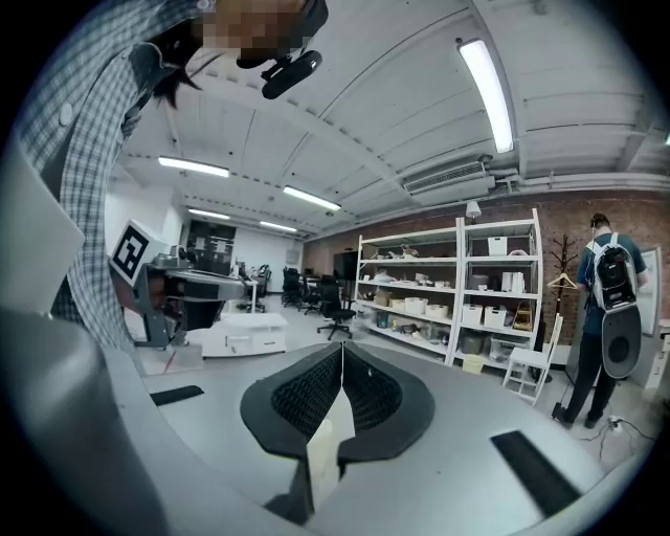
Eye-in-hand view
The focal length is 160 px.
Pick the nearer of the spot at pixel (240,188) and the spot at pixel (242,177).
For the spot at pixel (240,188) versus the spot at pixel (242,177), closer to the camera is the spot at pixel (242,177).

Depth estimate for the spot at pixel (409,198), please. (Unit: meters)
Looking through the camera, the spot at pixel (409,198) is about 2.78 m away.

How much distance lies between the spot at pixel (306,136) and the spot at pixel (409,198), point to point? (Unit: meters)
The distance separating the spot at pixel (306,136) and the spot at pixel (409,198) is roughly 2.10 m.

